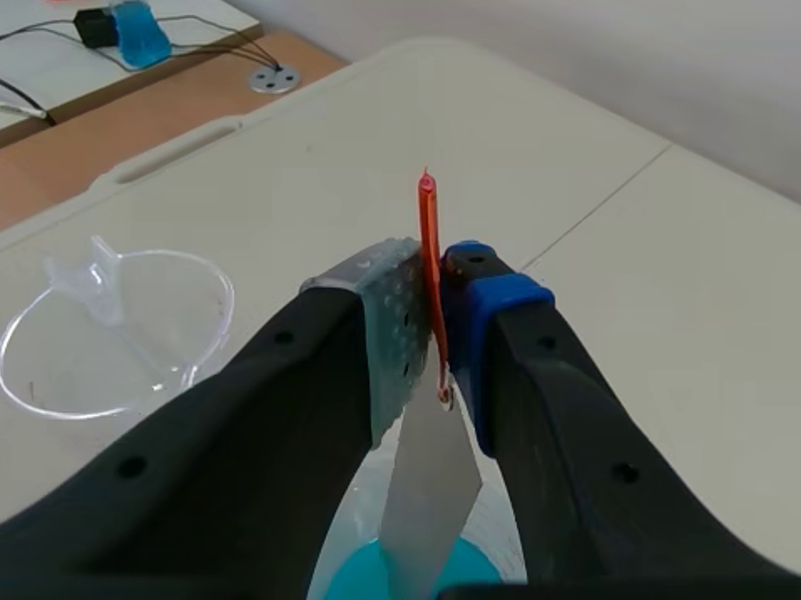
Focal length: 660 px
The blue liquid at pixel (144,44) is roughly 0.06 metres across.
